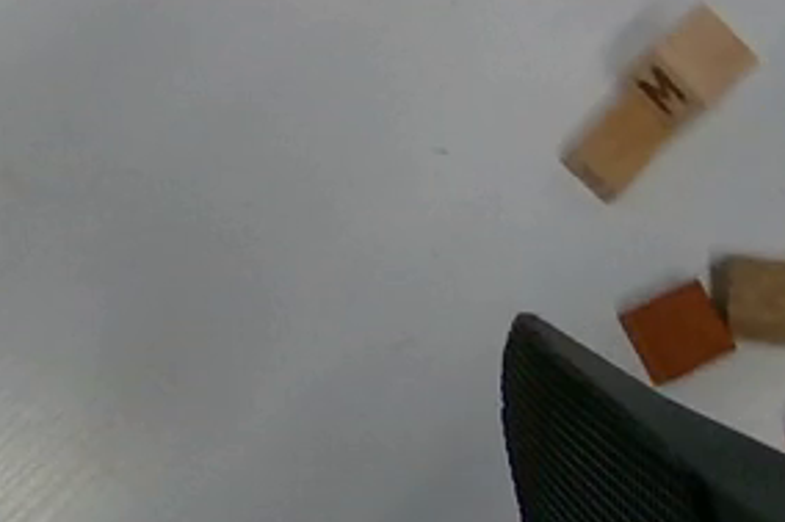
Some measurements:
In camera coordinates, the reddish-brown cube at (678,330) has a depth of 38.9 centimetres.
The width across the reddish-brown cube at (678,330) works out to 3.3 centimetres.
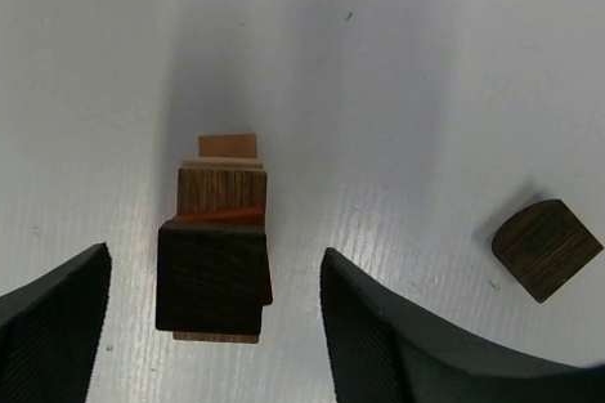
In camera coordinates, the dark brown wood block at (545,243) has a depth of 20.8 centimetres.
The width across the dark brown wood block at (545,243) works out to 3.5 centimetres.
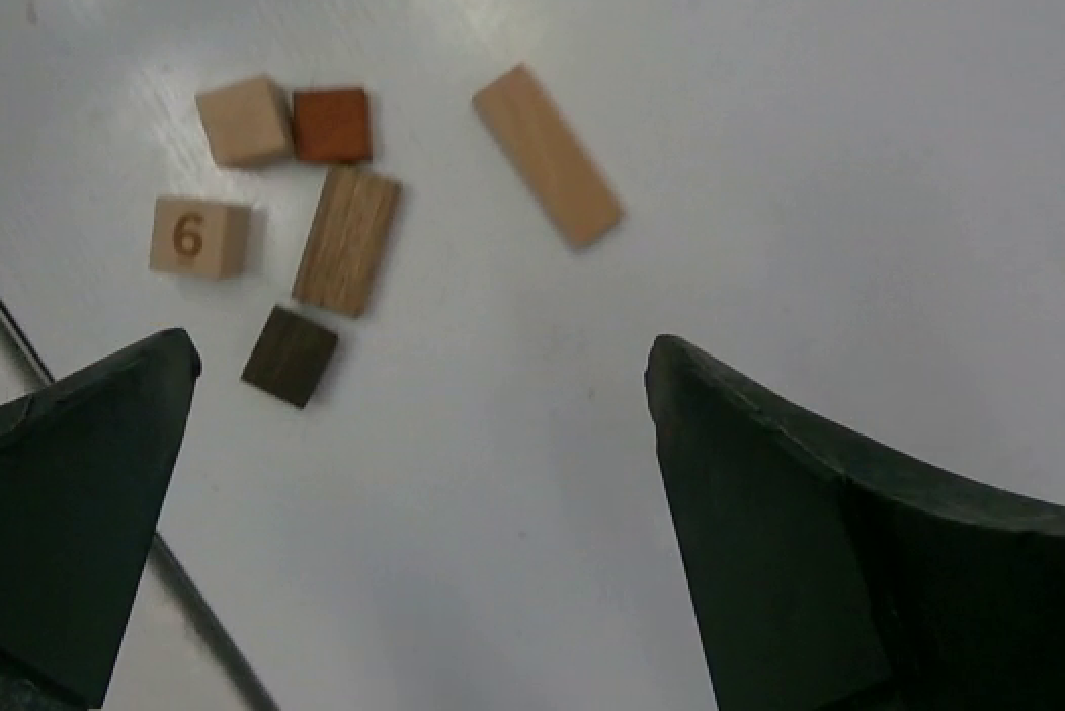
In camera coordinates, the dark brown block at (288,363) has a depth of 32.7 centimetres.
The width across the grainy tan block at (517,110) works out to 2.6 centimetres.
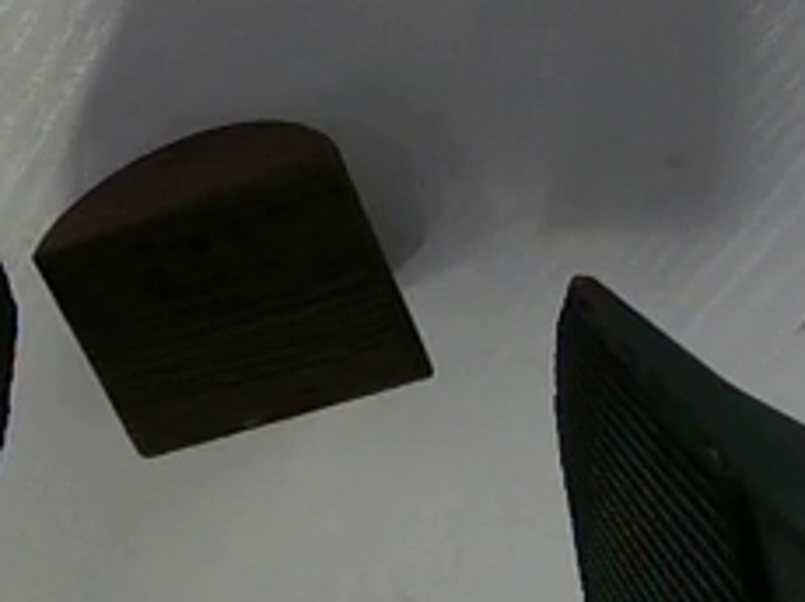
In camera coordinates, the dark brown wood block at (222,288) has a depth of 14.6 centimetres.
